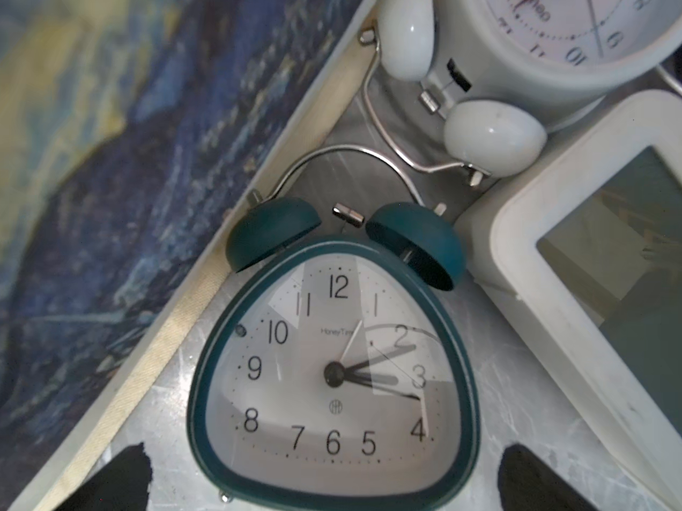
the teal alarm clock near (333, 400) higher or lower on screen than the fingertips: Higher.
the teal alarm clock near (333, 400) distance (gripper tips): 0.9 inches.
